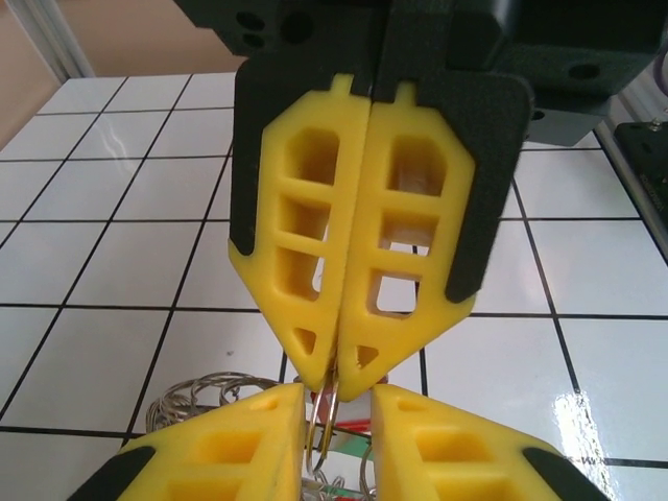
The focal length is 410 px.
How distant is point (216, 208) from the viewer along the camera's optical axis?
0.412 meters

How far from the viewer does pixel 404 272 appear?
7.9 cm

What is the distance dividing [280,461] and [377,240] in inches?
1.62

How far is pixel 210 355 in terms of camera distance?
31.1 centimetres

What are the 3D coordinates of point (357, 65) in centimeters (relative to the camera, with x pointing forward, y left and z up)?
(7.2, -0.4, 3.3)

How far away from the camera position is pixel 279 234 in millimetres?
83

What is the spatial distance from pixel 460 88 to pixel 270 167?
1.45 inches

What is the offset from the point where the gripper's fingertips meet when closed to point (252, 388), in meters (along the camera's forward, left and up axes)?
(0.198, 0.058, -0.062)

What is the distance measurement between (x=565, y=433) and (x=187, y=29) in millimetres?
670

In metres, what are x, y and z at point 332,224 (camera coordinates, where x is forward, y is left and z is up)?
(0.080, 0.000, 0.005)

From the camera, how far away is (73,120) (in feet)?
1.781

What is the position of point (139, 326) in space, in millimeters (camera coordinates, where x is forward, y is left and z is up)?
(332, 156, -59)

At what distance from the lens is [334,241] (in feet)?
0.263

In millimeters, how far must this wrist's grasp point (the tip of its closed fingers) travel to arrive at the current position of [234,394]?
211

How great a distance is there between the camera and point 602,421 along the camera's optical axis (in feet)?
0.850

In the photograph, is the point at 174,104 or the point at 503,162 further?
the point at 174,104

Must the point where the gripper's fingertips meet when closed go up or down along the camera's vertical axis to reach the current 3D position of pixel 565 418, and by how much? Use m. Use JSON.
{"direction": "down", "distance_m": 0.072}

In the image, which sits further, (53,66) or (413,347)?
(53,66)

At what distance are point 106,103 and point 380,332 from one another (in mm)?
619

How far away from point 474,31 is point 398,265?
4.1cm

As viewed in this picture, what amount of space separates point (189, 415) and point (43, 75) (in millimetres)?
616

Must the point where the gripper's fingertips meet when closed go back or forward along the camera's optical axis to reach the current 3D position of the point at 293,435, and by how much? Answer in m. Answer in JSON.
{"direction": "back", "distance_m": 0.017}

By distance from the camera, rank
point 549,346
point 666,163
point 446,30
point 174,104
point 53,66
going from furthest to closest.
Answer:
point 53,66 → point 174,104 → point 666,163 → point 549,346 → point 446,30

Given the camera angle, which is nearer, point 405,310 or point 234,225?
point 234,225

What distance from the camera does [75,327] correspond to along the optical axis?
1.101ft

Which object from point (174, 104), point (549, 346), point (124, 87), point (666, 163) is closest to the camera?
point (549, 346)

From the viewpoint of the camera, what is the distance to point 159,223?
0.405m
